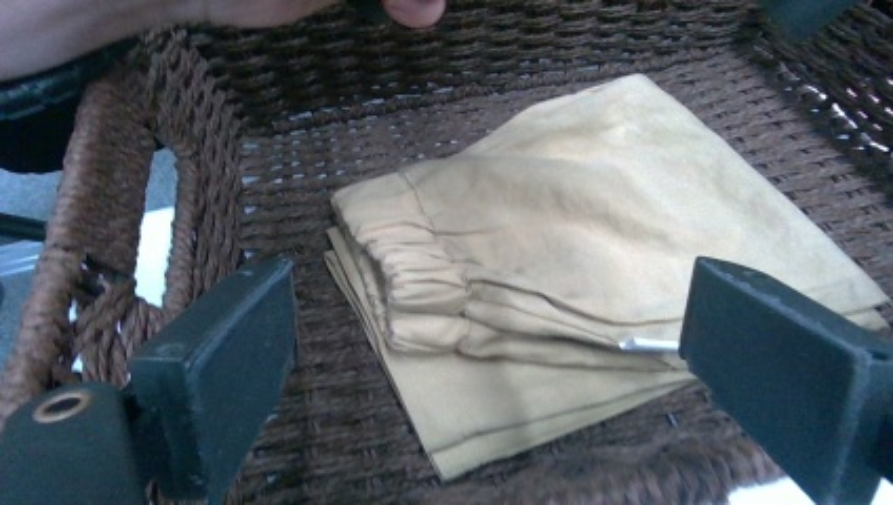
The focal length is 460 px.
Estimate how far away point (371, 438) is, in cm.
19.8
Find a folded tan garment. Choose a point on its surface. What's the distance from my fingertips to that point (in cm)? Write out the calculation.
Where the fingertips would meet: at (482, 278), depth ≈ 11.2 cm
Folded tan garment: at (590, 274), depth ≈ 21.4 cm
Ahead = object depth - fingertip depth = 21.4 - 11.2 = 10.2 cm
Right of the fingertips ≈ 5.9 cm
Down from the fingertips ≈ 0.4 cm
Distance = √(ahead² + right² + down²) = √(10.2² + 5.9² + 0.4²) = 11.8 cm
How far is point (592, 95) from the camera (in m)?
0.278
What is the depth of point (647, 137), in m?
0.265
